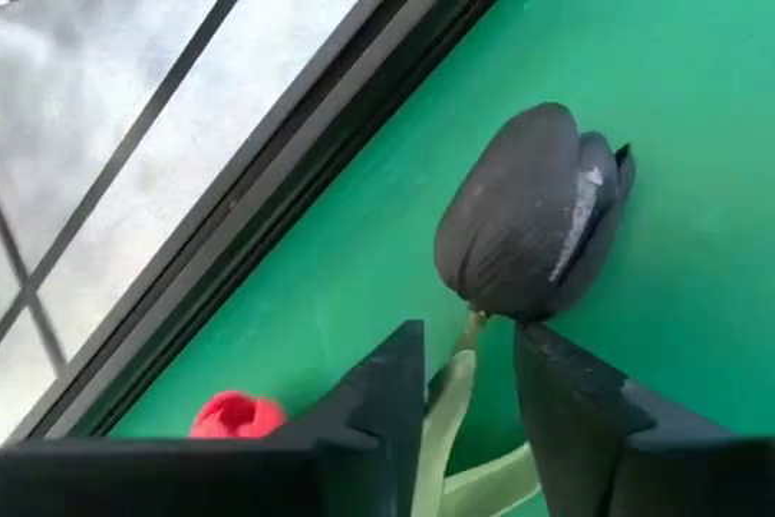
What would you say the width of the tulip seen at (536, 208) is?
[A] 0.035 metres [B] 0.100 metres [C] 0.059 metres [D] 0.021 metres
A
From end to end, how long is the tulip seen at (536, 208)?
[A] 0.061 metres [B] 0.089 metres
A
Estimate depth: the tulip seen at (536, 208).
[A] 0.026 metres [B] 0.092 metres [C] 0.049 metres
B
